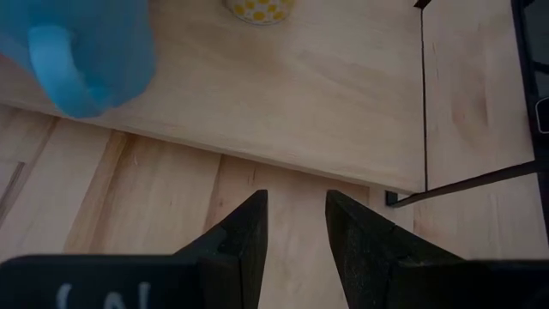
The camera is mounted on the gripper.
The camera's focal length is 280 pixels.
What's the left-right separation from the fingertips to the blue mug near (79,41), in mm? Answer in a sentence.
The lateral offset of the blue mug near (79,41) from the gripper fingertips is 100 mm left.

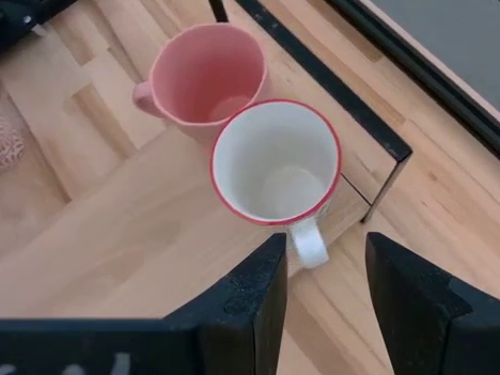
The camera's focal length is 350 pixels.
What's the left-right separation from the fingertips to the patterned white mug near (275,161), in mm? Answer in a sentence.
The lateral offset of the patterned white mug near (275,161) from the gripper fingertips is 29 mm left.

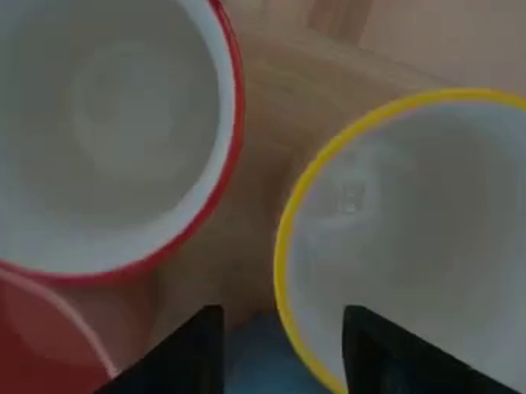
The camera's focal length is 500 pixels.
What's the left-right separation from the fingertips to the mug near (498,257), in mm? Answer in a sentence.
The lateral offset of the mug near (498,257) from the gripper fingertips is 66 mm right.

